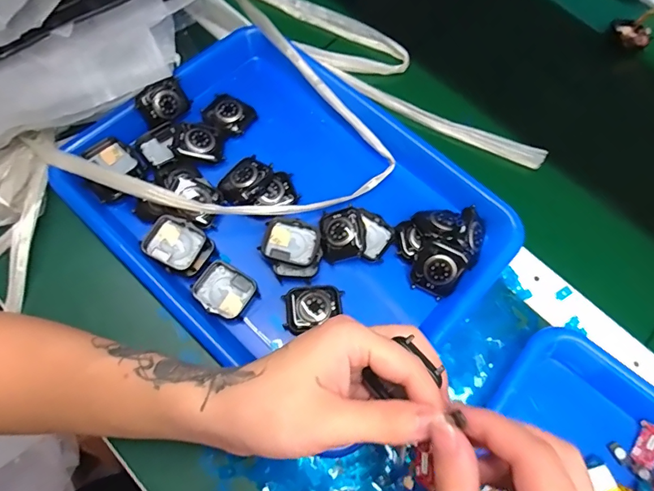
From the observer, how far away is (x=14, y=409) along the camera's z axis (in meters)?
0.267

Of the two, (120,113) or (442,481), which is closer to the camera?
(442,481)

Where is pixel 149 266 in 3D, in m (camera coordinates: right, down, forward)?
(-0.138, 0.017, 0.340)

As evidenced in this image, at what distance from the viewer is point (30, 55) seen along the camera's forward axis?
0.311 metres

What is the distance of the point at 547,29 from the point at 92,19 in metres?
0.578

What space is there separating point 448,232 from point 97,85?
30.8 cm

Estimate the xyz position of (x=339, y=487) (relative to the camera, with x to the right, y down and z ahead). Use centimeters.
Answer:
(0.8, 16.8, 30.3)

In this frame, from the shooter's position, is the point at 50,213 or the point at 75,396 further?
the point at 50,213

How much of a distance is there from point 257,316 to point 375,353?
0.141 metres

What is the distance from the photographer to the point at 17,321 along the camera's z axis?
0.938 ft

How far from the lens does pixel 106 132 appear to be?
377mm

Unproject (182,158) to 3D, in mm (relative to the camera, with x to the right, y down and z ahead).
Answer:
(-125, -76, 379)

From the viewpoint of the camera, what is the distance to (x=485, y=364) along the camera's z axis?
0.341 m

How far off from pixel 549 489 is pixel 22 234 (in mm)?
380

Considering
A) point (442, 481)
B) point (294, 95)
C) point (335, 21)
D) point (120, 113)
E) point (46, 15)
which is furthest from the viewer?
point (335, 21)

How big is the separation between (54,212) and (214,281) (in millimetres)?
150

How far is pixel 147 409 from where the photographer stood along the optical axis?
23.8 cm

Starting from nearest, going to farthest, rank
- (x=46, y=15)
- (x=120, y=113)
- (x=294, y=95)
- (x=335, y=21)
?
(x=46, y=15)
(x=120, y=113)
(x=294, y=95)
(x=335, y=21)

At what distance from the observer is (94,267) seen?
0.362m

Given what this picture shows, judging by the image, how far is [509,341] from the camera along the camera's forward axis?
34.9cm

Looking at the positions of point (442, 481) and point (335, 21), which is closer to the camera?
point (442, 481)

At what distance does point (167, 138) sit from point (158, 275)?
13.5cm

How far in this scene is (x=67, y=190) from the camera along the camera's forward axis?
0.362 m
